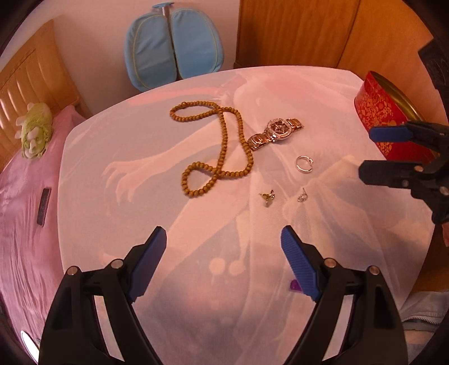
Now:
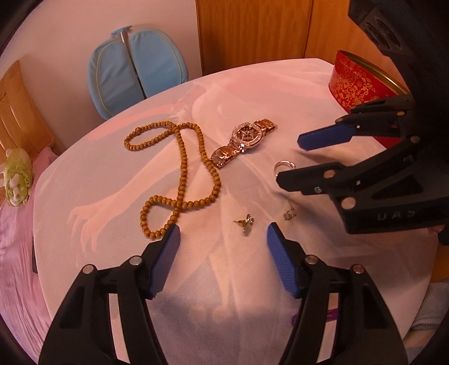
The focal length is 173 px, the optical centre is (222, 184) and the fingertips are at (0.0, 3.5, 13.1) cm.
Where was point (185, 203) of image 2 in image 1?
[224, 172]
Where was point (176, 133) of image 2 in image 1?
[220, 114]
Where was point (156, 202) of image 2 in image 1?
[197, 167]
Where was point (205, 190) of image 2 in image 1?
[240, 165]
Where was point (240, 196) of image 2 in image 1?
[267, 175]
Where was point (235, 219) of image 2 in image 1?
[260, 192]
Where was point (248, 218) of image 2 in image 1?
[271, 193]
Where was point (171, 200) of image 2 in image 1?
[212, 167]
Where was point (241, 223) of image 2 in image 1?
[265, 196]
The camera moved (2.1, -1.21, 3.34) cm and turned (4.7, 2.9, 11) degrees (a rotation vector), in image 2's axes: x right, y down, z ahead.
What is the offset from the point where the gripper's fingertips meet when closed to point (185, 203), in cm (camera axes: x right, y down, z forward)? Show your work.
In image 1: (224, 172)
Lens distortion: small
Corrected for the turn = (224, 172) rotated by (-4.7, -2.9, -11) degrees = (214, 187)
Parallax in x = 214 - 185 = 29 px
Pixels from centre = 214 - 222 = -8 px
Depth = (focal length * move right - pixels from centre * move ahead) / parallax = (173 * 2.1 - (-8) * 3.34) / 29 = (363.3 - (-26.72)) / 29 = 390.02 / 29 = 13.4 cm
Right of the camera = (x - centre x) * depth / focal length = (185 - 222) * 13.4 / 173 = -2.9 cm
Down from the camera = (y - centre y) * depth / focal length = (203 - 184) * 13.4 / 173 = 1.5 cm
From the fingertips = (right, down, depth) - fingertips = (-2.9, 1.5, 13.4) - (0.0, 3.5, 13.1) = (-2.9, -2.0, 0.3) cm
Would closing now pinch that exact spot? maybe
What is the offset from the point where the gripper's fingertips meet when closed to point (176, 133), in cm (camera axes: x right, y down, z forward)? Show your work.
In image 1: (220, 114)
Lens distortion: small
Corrected for the turn = (220, 114) rotated by (-4.7, -2.9, -11) degrees = (200, 132)
Parallax in x = 200 - 176 = 24 px
Pixels from centre = 200 - 222 = -22 px
Depth = (focal length * move right - pixels from centre * move ahead) / parallax = (173 * 2.1 - (-22) * 3.34) / 24 = (363.3 - (-73.48)) / 24 = 436.78 / 24 = 18.2 cm
Right of the camera: about -5.1 cm
Down from the camera: about -5.7 cm
From the fingertips = (right, down, depth) - fingertips = (-5.1, -5.7, 18.2) - (0.0, 3.5, 13.1) = (-5.1, -9.2, 5.1) cm
Would closing now pinch that exact spot? no
